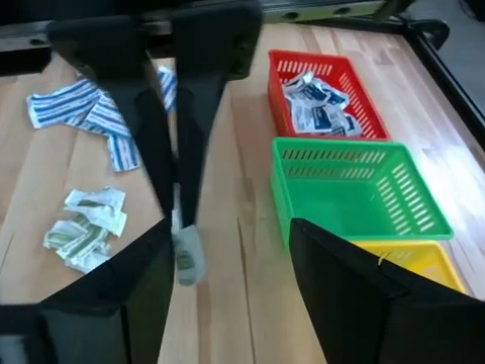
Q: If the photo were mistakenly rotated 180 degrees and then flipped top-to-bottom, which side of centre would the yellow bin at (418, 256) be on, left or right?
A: Left.
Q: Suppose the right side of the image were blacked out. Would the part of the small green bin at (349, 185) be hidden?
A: Yes.
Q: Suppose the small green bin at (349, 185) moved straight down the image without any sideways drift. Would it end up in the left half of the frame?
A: No.
